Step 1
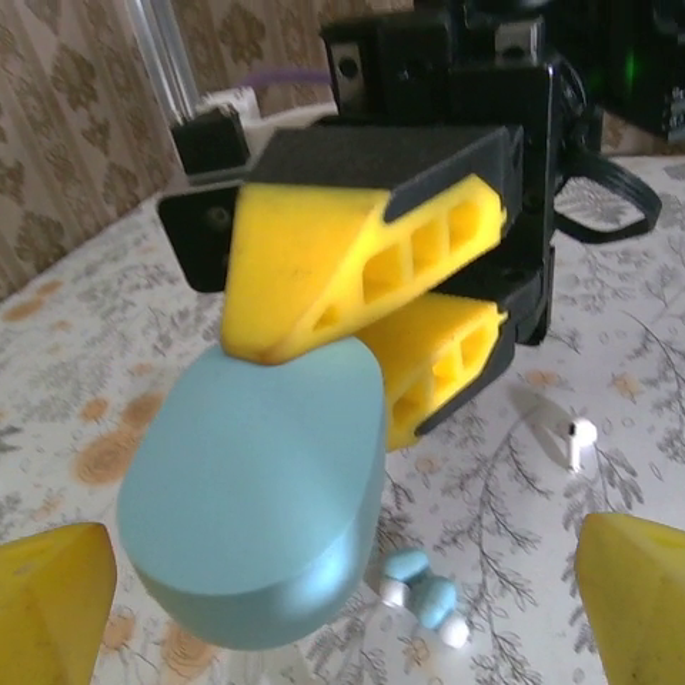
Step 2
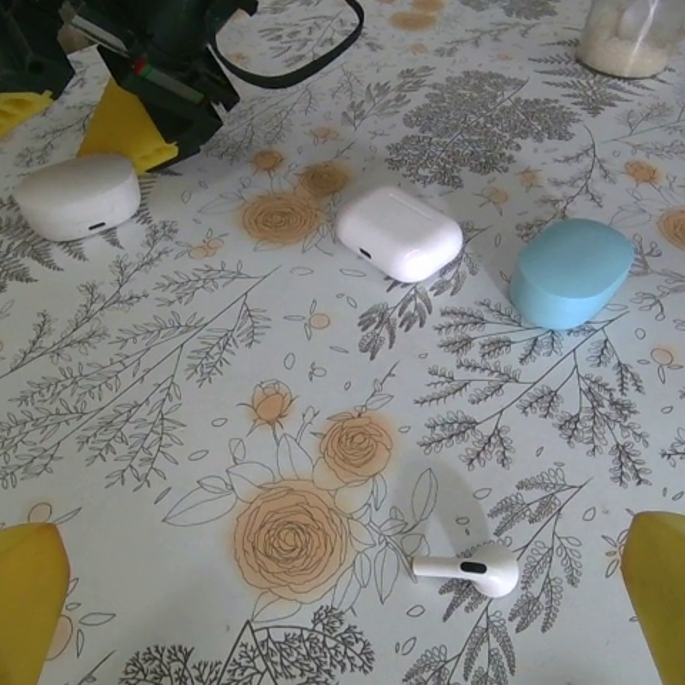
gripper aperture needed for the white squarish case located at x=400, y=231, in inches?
2.2 inches
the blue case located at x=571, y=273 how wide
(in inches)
2.2 inches
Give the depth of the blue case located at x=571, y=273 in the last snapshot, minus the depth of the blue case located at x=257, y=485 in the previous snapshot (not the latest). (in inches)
5.9 inches
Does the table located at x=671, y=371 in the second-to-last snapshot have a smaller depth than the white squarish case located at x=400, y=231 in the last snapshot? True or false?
False
